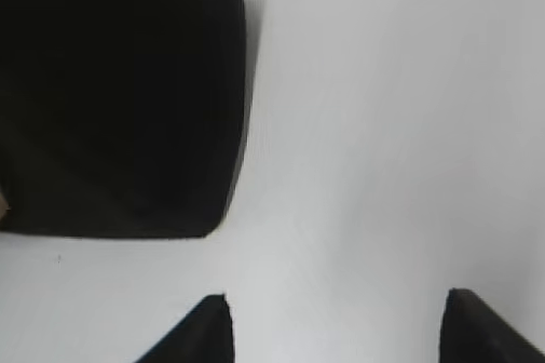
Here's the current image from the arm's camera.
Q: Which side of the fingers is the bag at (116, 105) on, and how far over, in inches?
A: Left by 3.4 in
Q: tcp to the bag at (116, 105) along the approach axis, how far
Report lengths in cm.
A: Roughly 11.6 cm
